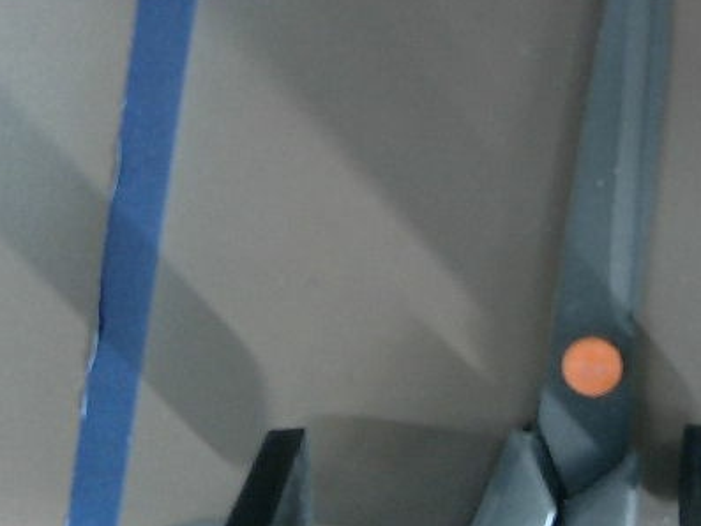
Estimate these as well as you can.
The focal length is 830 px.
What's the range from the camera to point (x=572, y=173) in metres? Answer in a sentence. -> Measured from the camera, point (x=572, y=173) is 0.138 m away.
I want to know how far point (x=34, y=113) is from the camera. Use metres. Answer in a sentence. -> From the lens, point (x=34, y=113) is about 0.151 m away.
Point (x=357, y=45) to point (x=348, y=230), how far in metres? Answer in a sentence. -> The distance separating point (x=357, y=45) and point (x=348, y=230) is roughly 0.032 m.
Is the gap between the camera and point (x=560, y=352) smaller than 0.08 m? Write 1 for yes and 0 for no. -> 0
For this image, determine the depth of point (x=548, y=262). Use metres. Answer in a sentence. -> The distance between the camera and point (x=548, y=262) comes out to 0.142 m.
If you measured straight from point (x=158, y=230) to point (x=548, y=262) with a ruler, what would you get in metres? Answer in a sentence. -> In the real scene, point (x=158, y=230) and point (x=548, y=262) are separated by 0.069 m, point to point.
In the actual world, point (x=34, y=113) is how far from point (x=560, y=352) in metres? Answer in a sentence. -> The Euclidean distance from point (x=34, y=113) to point (x=560, y=352) measures 0.101 m.
